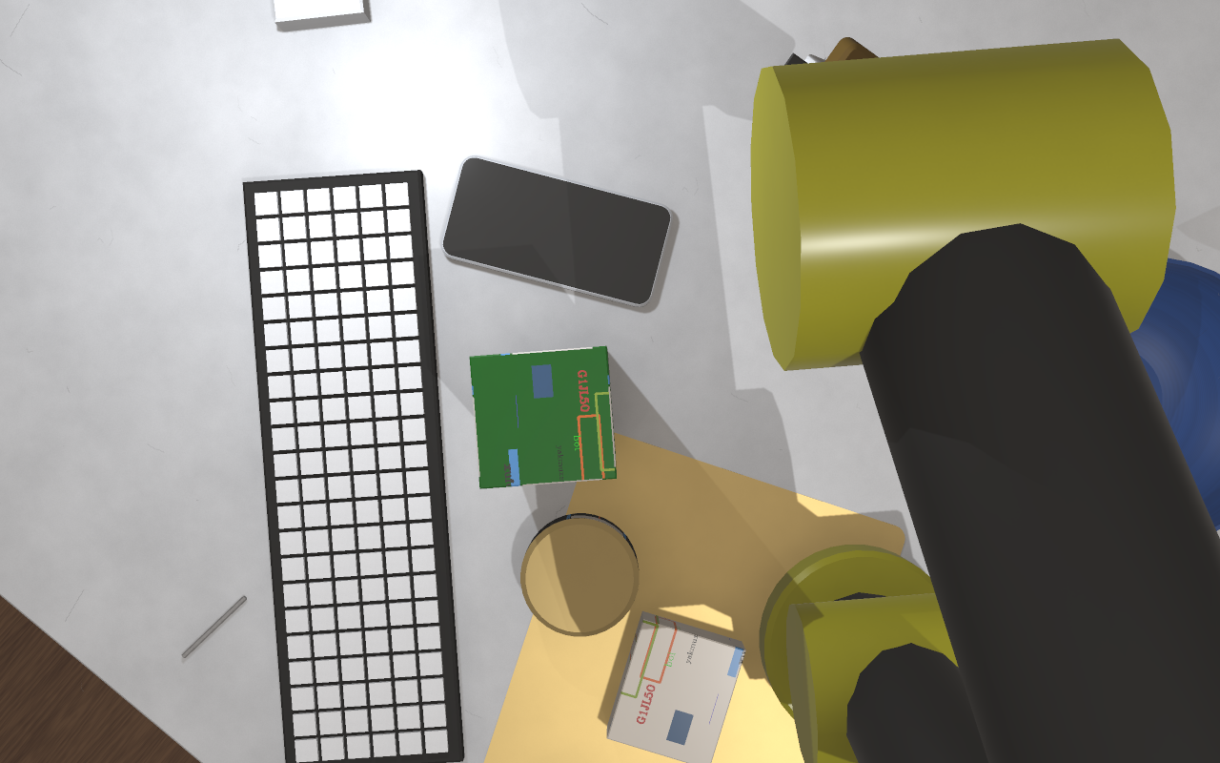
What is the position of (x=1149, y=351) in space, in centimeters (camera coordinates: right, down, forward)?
(39.7, -2.2, 80.7)

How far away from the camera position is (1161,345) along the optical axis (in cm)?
80.6

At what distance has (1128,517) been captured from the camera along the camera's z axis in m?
0.30

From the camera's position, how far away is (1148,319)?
79.9 centimetres

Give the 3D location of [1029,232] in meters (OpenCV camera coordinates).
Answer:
(0.130, -0.046, 0.339)

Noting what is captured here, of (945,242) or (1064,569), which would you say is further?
(945,242)

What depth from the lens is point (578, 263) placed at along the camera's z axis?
2.638ft

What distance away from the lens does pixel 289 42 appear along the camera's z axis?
81.0cm

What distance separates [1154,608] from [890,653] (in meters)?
0.38

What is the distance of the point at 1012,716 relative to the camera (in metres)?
0.30

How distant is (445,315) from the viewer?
2.667 feet

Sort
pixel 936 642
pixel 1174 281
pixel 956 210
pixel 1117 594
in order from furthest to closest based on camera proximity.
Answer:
pixel 1174 281, pixel 936 642, pixel 956 210, pixel 1117 594

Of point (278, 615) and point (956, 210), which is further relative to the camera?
point (278, 615)

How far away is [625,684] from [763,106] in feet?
1.67

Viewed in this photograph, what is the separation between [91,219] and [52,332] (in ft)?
0.29

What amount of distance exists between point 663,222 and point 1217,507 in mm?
436

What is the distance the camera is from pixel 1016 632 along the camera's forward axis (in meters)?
0.30
